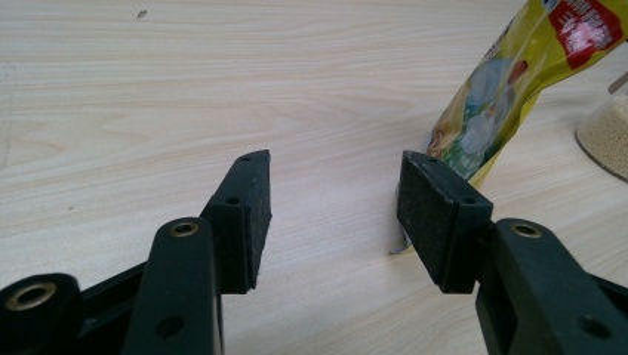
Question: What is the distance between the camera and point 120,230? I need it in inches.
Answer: 5.9 inches.

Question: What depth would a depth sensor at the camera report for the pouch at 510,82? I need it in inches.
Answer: 6.2 inches.

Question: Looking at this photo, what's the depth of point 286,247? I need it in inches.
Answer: 6.4 inches.

